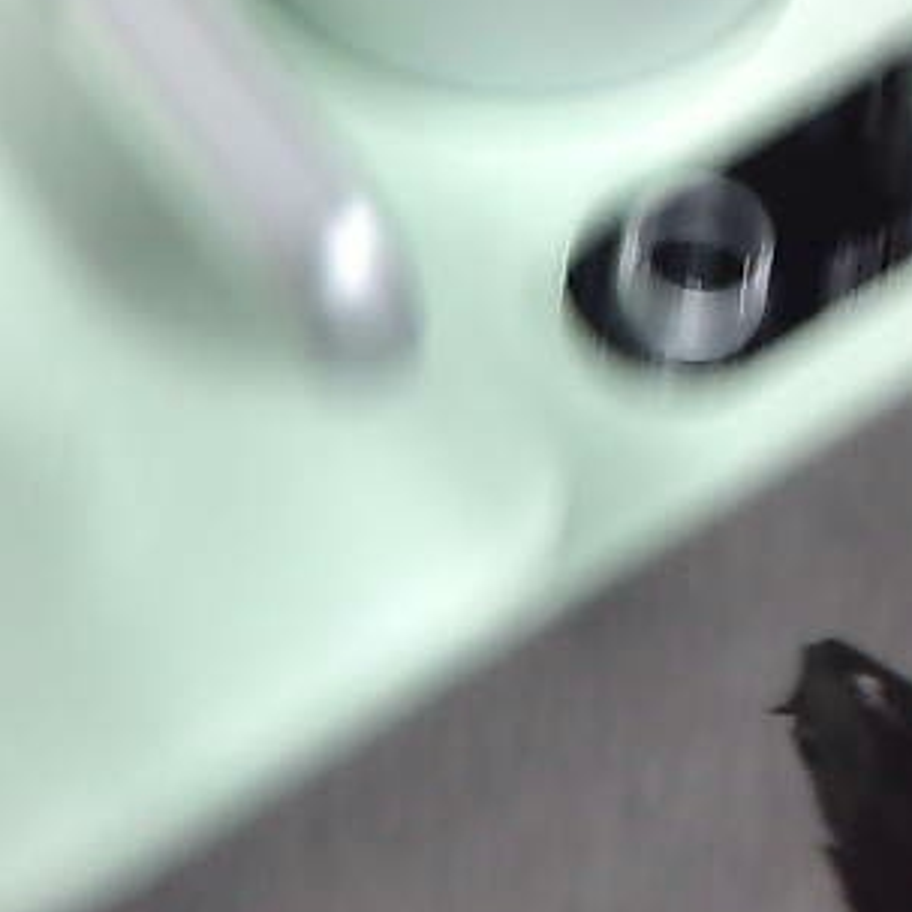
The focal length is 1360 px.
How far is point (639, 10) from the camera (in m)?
0.29
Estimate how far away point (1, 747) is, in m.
0.25
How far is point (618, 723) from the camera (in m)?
0.33
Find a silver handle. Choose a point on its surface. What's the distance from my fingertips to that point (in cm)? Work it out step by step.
Where the fingertips would meet: at (361, 690), depth ~ 12.3 cm
Silver handle: at (299, 203), depth ~ 24.2 cm
Forward = object depth - fingertip depth = 24.2 - 12.3 = 11.9 cm
Right of the fingertips ~ -1.0 cm
Down from the fingertips ~ -5.8 cm
Straight-line distance = sqrt(forward**2 + right**2 + down**2) = sqrt(11.9**2 + (-1.0)**2 + (-5.8)**2) = 13.3 cm
